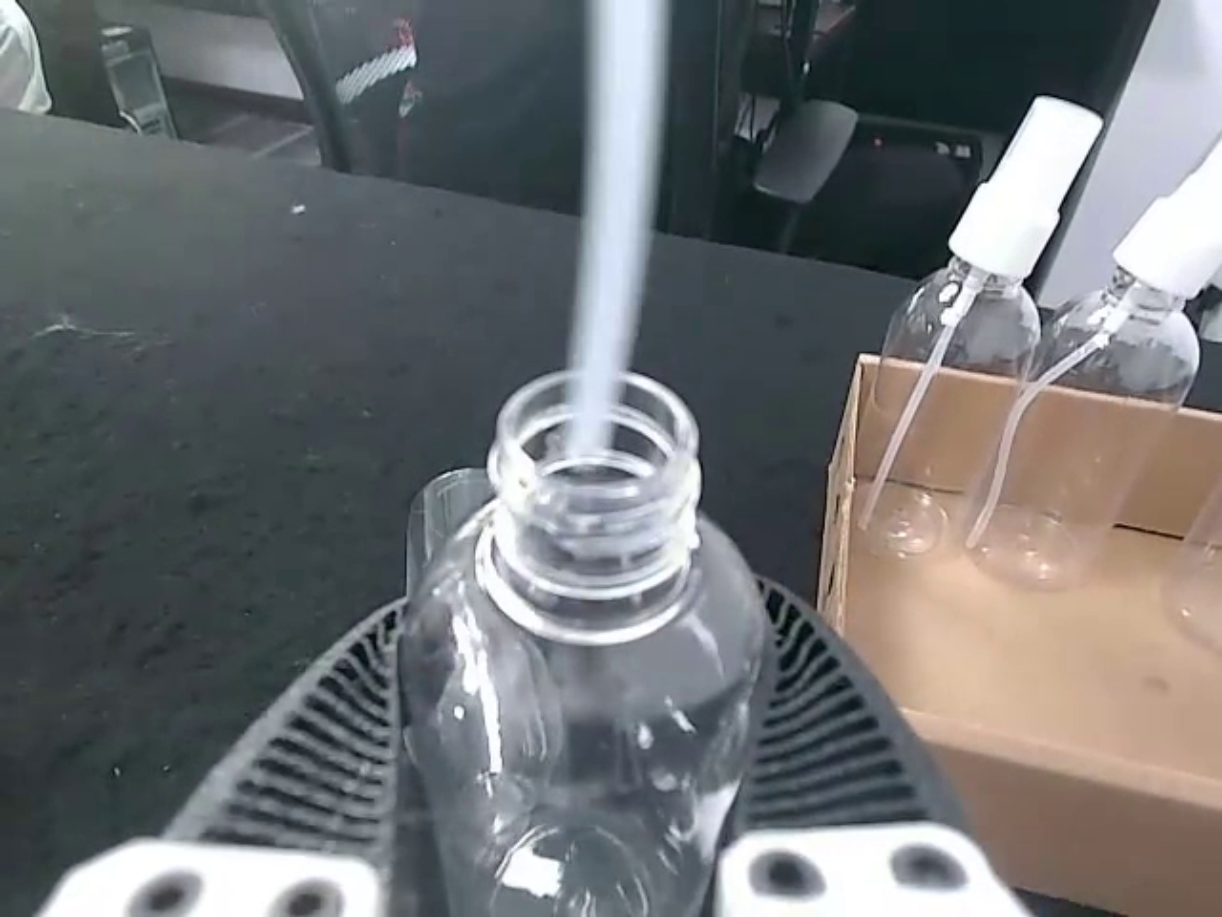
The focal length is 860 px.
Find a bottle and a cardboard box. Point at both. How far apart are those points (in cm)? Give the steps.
Bottle: at (969, 319), depth ≈ 24.6 cm
Cardboard box: at (1066, 707), depth ≈ 24.0 cm
Gap across the image ≈ 11.0 cm
Depth gap = 24.6 − 24.0 = 0.6 cm
Total distance = √(gap across the image² + depth gap²) = √(11.0² + 0.6²) = 11.0 cm
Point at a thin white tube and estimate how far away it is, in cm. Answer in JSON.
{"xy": [974, 281], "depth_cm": 23.7}
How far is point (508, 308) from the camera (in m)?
0.382
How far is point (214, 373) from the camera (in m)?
0.344
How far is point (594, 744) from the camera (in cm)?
9.4
